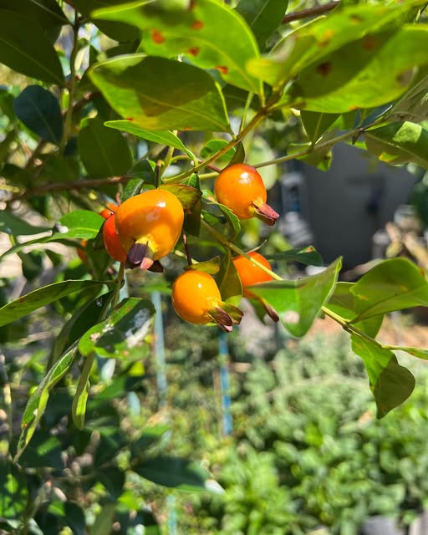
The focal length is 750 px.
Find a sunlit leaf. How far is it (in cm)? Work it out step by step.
Position in the image: (161, 93)
Edges: (91, 71), (225, 113)
Apparent size = √((225 − 91)² + (113 − 71)²) = 140 px
Real size ≈ 5.1 cm
Distance = focal length × real size / apparent size = 750 × 5.1 / 140 = 27.3 cm
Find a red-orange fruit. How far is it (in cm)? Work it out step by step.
Position in the image: (150, 226)
Edges: (133, 264), (164, 190)
Apparent size = √((164 − 133)² + (264 − 190)²) = 80 px
Real size ≈ 3.1 cm
Distance = focal length × real size / apparent size = 750 × 3.1 / 80 = 29.1 cm
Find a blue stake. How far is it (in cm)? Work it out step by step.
Position in the image: (225, 383)
Edges: (221, 331), (226, 435)
Apparent size = √((226 − 221)² + (435 − 331)²) = 104 px
Real size ≈ 21.4 cm
Distance = focal length × real size / apparent size = 750 × 21.4 / 104 = 154.3 cm
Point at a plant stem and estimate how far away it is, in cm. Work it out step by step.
Position in the image: (71, 83)
Edges: (63, 151), (76, 11)
Apparent size = √((76 − 63)² + (151 − 11)²) = 141 px
Real size ≈ 7.6 cm
Distance = focal length × real size / apparent size = 750 × 7.6 / 141 = 40.4 cm
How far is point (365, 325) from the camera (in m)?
0.334
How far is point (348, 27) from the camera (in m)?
0.242
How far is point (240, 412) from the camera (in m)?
1.492
